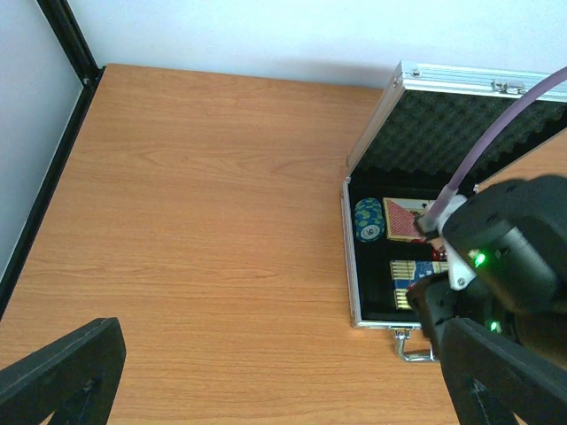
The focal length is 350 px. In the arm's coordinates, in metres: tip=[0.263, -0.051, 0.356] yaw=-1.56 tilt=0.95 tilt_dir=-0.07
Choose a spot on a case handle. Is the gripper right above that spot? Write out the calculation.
Case handle: pixel (402, 334)
Spot straight below the gripper: (250, 390)
Gap right in the image ≈ 0.181 m
Gap up in the image ≈ 0.061 m
Image right, in the arm's axes = (cos(yaw), sin(yaw)) = (cos(-1.56), sin(-1.56)) = (0.011, -1.000)
Image up, in the arm's axes = (-sin(yaw), cos(yaw)) = (1.000, 0.011)
Move = gap right × image right + gap up × image up = 0.181 × (0.011, -1.000) + 0.061 × (1.000, 0.011) = (0.063, -0.180) m
New position = tip + move = (0.263, -0.051) + (0.063, -0.180) = (0.326, -0.231) m
Distance to move = √(0.063² + (-0.180)²) = 0.191 m
Lined up (within 0.02 m)? 0.191 ≥ 0.02, so no
